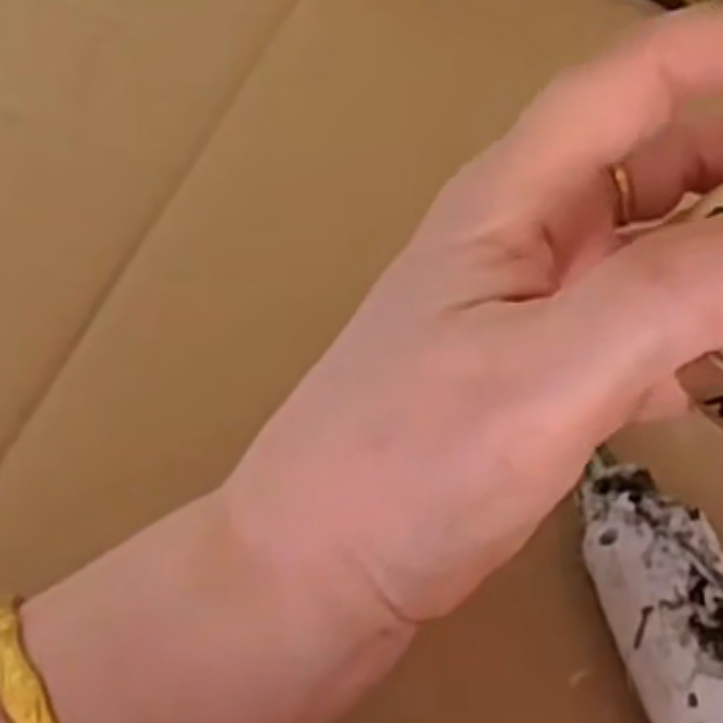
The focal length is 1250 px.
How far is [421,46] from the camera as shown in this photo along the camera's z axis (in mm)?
393

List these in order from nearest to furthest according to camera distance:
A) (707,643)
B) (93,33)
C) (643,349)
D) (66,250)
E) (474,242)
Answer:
(643,349), (474,242), (707,643), (66,250), (93,33)

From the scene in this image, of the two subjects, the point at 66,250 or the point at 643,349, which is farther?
the point at 66,250

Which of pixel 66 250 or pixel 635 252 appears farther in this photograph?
pixel 66 250

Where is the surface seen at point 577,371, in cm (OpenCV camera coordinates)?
(3.4, 0.2, 19.5)

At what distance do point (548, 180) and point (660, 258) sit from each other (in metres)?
0.029

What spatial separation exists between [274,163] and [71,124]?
61 millimetres

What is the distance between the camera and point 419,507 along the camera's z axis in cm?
20.7

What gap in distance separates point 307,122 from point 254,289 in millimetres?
60

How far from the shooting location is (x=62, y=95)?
37.6 centimetres

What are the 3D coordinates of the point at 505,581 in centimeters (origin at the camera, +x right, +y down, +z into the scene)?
(3.4, 5.1, 29.2)

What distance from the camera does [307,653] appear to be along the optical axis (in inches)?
8.68

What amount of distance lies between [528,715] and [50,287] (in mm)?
168

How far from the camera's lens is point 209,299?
0.350 meters

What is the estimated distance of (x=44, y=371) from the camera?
0.331 metres

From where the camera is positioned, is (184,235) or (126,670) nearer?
(126,670)

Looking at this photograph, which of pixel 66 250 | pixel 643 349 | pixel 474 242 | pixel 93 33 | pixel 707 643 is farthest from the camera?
pixel 93 33

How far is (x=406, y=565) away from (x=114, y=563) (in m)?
0.056

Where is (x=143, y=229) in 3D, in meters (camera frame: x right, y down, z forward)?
(-0.062, -0.038, 0.357)

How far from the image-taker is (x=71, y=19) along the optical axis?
1.293 feet

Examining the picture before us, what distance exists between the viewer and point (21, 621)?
0.752 feet

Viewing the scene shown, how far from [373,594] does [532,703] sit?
3.19 inches

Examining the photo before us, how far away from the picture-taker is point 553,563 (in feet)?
0.964
